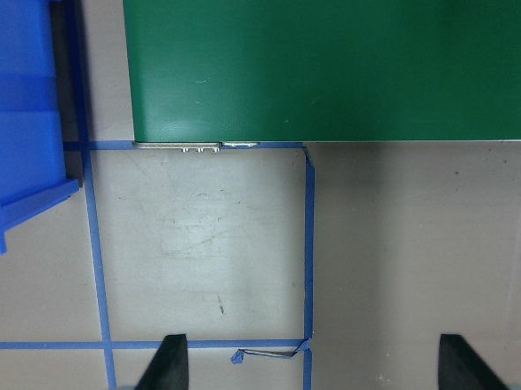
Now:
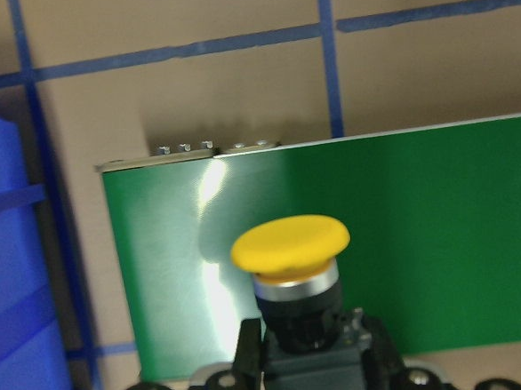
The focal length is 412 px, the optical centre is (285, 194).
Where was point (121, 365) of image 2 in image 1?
[112, 159]
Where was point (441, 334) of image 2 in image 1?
[370, 125]
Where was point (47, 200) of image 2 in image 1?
[61, 4]
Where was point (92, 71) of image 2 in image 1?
out of view
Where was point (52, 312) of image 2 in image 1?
[56, 103]
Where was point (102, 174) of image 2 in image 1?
out of view
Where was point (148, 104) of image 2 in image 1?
out of view
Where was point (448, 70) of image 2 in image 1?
out of view
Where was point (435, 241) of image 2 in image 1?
[374, 49]
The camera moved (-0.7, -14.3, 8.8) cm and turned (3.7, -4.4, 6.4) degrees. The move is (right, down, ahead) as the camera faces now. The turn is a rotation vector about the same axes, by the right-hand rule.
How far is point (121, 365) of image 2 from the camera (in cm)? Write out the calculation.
Same point in image 1: (112, 159)
Lens distortion: small
Without the rotation = (112, 159) rotated by (-3.7, 4.4, -6.4) degrees = (147, 203)
Shift in y = 203 − 365 = -162 px
Pixels from centre = 203 − 194 = 9 px
Depth = (focal length × move down − pixels from centre × move ahead) / shift = (412 × (-14.3) − 9 × 8.8) / (-162) = (-5891.6 − 79.2) / (-162) = -5970.8 / (-162) = 36.9 cm
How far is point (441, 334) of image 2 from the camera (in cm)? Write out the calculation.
Same point in image 1: (370, 125)
Lens distortion: small
Without the rotation = (370, 125) rotated by (-3.7, 4.4, -6.4) degrees = (396, 140)
Shift in y = 140 − 334 = -194 px
Pixels from centre = 140 − 194 = -54 px
Depth = (focal length × move down − pixels from centre × move ahead) / shift = (412 × (-14.3) − (-54) × 8.8) / (-194) = (-5891.6 − (-475.2)) / (-194) = -5416.4 / (-194) = 27.9 cm
